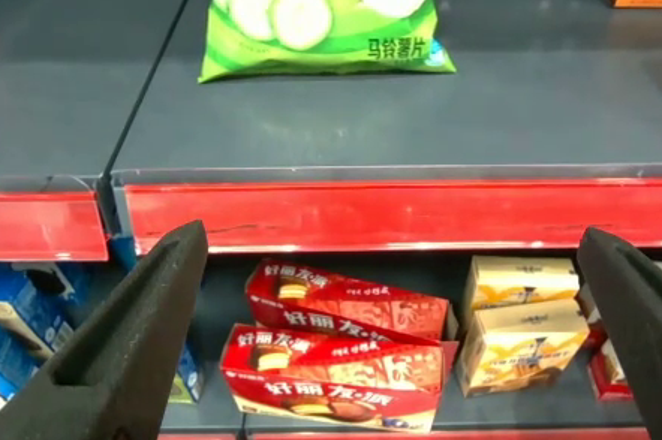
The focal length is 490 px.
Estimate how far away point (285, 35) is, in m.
0.306
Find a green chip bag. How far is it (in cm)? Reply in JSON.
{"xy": [285, 29], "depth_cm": 30.3}
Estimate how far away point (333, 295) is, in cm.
57.9
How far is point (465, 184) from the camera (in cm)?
28.9
